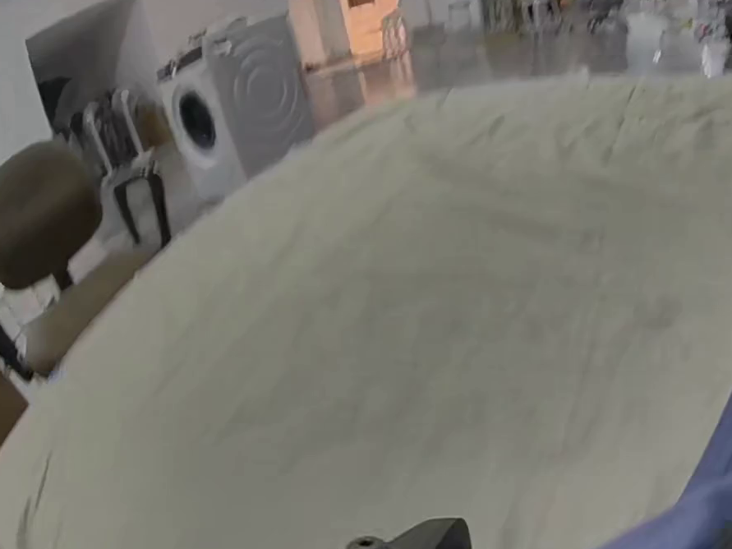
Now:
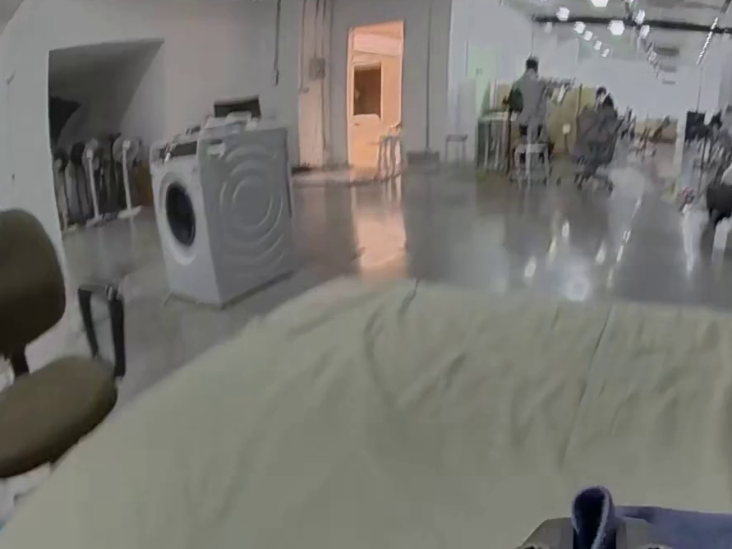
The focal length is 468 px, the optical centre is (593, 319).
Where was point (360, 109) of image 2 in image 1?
[353, 1]
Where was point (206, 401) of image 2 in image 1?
[258, 203]
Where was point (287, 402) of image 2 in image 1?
[338, 178]
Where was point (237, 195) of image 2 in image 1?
[251, 86]
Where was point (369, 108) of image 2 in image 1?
out of view
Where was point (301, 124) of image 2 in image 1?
[296, 27]
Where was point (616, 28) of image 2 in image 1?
out of view
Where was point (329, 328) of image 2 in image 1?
[369, 131]
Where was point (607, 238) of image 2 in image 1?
[628, 72]
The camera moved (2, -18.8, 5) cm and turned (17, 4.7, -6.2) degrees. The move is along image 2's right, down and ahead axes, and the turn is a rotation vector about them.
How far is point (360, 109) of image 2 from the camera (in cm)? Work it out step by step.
Match in image 1: (353, 1)
Lens distortion: too large to triangulate
Depth ~ 647.7 cm
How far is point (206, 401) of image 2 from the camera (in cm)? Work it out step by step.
Match in image 1: (258, 203)
Lens distortion: too large to triangulate
Depth ~ 54.5 cm
